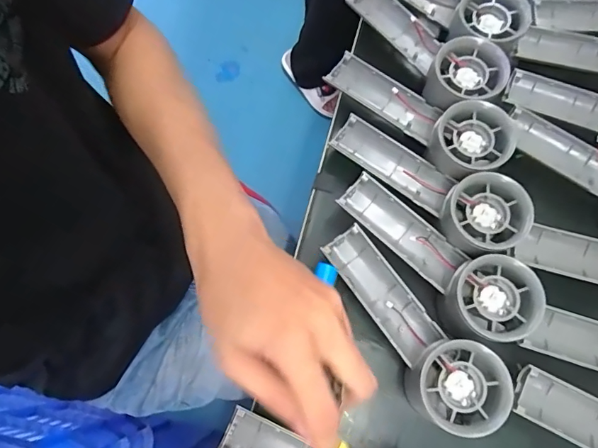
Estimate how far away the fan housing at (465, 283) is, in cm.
31.6
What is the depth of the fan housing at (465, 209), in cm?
33.2
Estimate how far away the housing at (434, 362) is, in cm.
30.3
